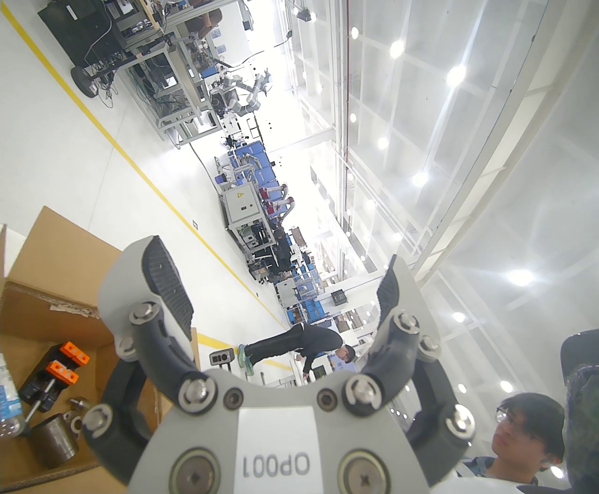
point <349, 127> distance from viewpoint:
6510 millimetres
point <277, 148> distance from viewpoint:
7414 millimetres
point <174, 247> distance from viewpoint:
2372 millimetres
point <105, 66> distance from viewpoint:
1916 millimetres
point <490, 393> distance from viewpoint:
4848 millimetres
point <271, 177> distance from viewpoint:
6602 millimetres
